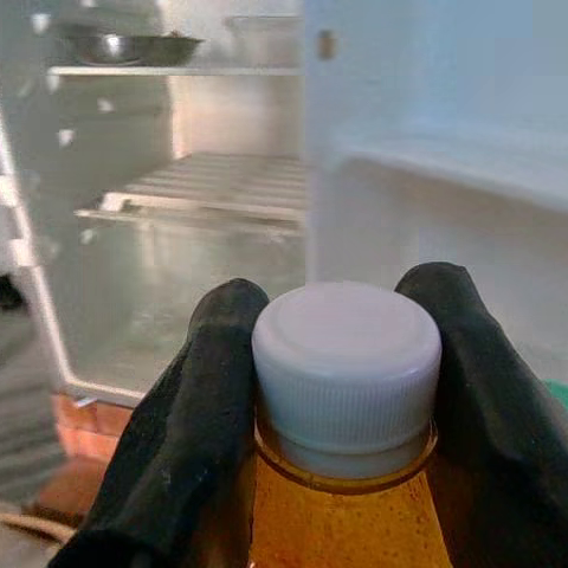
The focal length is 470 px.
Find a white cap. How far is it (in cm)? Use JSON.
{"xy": [344, 362], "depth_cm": 6.4}
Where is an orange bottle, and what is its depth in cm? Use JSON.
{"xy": [342, 517], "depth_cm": 7.2}
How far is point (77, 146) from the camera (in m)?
0.583
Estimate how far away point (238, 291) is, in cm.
8.7
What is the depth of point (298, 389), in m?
0.065
